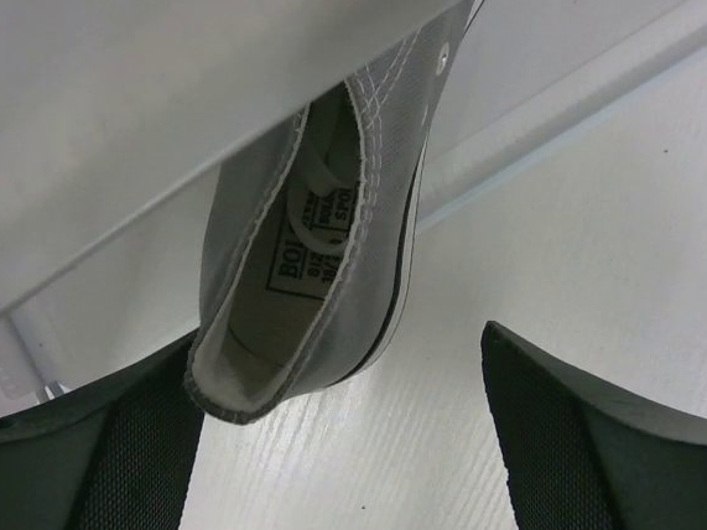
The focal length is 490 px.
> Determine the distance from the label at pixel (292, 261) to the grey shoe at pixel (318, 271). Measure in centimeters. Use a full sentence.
The grey shoe at pixel (318, 271) lies at a distance from the label at pixel (292, 261) of about 0.9 cm.
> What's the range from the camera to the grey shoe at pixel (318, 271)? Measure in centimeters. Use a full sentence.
The estimated depth of the grey shoe at pixel (318, 271) from the camera is 16.2 cm.
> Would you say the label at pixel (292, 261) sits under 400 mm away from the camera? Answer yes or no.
Yes.
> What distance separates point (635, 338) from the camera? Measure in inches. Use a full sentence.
Relative to the camera, point (635, 338) sits at a depth of 7.1 in.
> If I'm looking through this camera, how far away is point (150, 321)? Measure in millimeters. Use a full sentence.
In camera coordinates, point (150, 321) has a depth of 200 mm.
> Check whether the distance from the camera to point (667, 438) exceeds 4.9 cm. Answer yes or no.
Yes.
